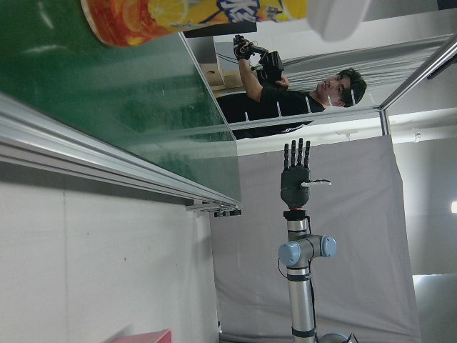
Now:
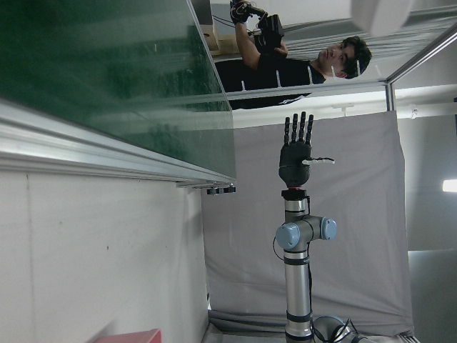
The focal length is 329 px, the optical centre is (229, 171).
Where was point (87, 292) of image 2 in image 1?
[108, 295]
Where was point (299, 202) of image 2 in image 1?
[300, 222]
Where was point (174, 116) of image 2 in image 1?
[179, 143]
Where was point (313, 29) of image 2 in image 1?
[312, 62]
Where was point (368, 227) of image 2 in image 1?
[371, 247]
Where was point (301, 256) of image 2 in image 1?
[303, 272]
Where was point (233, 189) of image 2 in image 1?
[239, 212]
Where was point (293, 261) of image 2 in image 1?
[295, 278]
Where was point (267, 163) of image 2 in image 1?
[271, 187]
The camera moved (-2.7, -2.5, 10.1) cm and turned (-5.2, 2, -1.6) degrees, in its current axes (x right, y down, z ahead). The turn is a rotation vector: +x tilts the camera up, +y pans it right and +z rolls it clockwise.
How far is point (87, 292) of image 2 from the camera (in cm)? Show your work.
In image 1: (108, 295)
Lens distortion: small
Corrected for the turn = (108, 295) rotated by (5.2, -2, 1.6) degrees = (96, 260)
Parallax in y = 260 − 292 = -32 px
Pixels from centre = 260 − 171 = 89 px
Depth = (focal length × move down − pixels from centre × move ahead) ÷ parallax = (329 × (-2.5) − 89 × 10.1) ÷ (-32) = (-822.5 − 898.9) ÷ (-32) = -1721.4 ÷ (-32) = 53.8 cm
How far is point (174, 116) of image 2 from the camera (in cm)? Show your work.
In image 1: (179, 143)
Lens distortion: small
Corrected for the turn = (179, 143) rotated by (5.2, -2, 1.6) degrees = (168, 111)
Parallax in x = 168 − 174 = -6 px, too small to triangulate
Depth ≈ 38.2 cm
